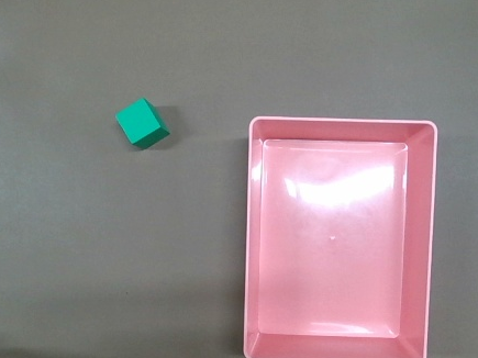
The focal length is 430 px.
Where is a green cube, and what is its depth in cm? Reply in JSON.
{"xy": [144, 129], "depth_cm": 60.0}
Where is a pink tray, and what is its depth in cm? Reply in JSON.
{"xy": [342, 187], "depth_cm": 64.7}
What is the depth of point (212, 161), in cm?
65.0
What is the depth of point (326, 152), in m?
0.644
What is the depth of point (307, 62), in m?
0.637
